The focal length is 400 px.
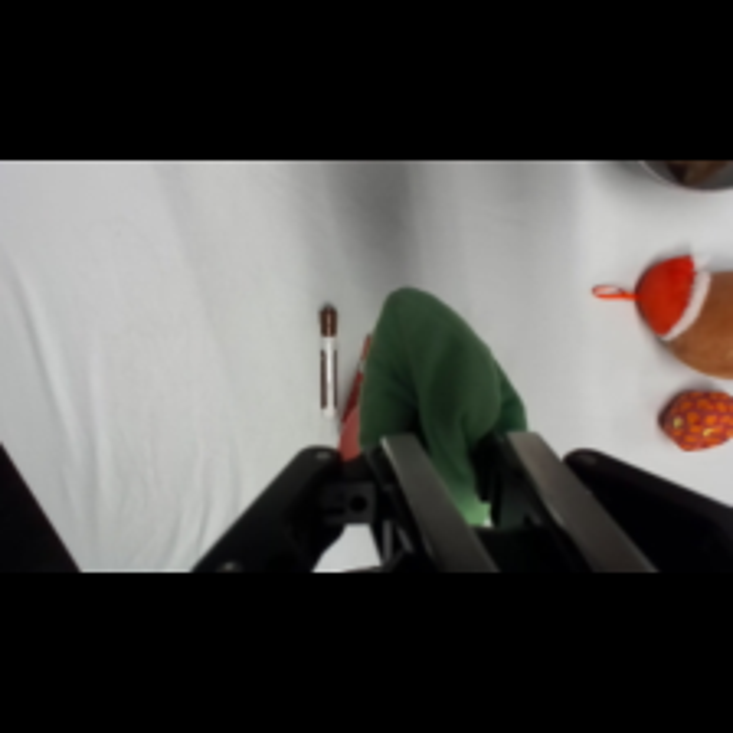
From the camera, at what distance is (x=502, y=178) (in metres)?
0.37

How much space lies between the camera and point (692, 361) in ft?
1.25

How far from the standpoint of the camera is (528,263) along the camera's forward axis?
1.303 ft

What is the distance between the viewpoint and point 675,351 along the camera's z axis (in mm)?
388

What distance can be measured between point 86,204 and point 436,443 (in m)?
0.43

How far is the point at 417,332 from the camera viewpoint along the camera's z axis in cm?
13.8

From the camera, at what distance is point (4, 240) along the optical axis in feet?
1.29

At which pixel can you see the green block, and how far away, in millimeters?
(436, 394), 126 millimeters

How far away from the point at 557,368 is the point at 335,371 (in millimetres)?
245

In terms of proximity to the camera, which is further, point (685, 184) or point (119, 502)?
point (119, 502)

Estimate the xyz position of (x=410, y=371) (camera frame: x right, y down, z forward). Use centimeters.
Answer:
(1.4, 0.0, 13.4)

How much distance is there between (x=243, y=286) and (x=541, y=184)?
0.31 meters

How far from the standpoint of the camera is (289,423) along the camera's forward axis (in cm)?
46.4

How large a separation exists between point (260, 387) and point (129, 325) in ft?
0.50

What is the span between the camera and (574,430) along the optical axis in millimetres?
463

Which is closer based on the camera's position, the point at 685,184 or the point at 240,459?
the point at 685,184

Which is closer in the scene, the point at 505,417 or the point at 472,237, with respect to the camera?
the point at 505,417

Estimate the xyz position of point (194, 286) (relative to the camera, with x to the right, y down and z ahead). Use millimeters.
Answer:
(-179, -88, 409)
